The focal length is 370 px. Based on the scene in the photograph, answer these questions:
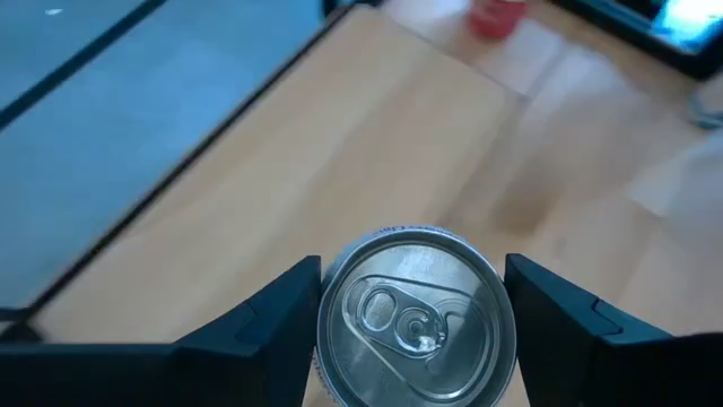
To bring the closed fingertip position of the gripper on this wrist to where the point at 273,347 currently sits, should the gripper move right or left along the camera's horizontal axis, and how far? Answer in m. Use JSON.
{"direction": "left", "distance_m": 0.026}

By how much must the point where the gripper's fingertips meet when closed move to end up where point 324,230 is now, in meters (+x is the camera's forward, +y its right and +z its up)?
(0.190, -0.043, 0.000)

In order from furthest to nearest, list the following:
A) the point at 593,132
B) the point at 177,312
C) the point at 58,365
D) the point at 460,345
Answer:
the point at 593,132, the point at 177,312, the point at 460,345, the point at 58,365

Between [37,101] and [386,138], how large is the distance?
1.653m

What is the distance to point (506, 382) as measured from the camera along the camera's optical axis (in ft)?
0.303

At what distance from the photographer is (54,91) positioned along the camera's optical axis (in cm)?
137.6

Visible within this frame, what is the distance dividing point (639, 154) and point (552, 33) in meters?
0.177

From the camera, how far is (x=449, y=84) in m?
0.353

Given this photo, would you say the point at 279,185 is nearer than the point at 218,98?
Yes

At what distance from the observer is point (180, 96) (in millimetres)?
1379

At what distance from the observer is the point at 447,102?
1.135 feet

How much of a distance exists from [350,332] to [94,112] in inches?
64.90

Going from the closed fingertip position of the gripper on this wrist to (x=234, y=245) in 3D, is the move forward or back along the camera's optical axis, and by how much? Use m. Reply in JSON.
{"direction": "forward", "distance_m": 0.183}

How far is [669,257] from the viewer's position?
0.347 metres

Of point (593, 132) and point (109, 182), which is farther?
point (109, 182)

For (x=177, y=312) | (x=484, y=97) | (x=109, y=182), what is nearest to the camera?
(x=177, y=312)

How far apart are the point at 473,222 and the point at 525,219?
0.052 meters

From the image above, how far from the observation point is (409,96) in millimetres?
347

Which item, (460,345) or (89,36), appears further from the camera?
(89,36)

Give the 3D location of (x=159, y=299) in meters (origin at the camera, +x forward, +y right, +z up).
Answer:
(0.277, -0.156, -0.070)

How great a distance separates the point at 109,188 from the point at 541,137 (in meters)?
1.376

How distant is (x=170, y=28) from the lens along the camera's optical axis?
1485 millimetres

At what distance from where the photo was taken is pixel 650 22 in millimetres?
431

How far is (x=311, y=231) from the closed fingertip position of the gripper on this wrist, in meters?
0.197

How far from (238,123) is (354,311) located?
0.277m

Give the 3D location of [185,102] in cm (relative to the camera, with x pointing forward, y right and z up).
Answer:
(137.2, -67.6, 39.6)

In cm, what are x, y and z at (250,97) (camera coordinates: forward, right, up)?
(35.5, -11.2, 10.6)
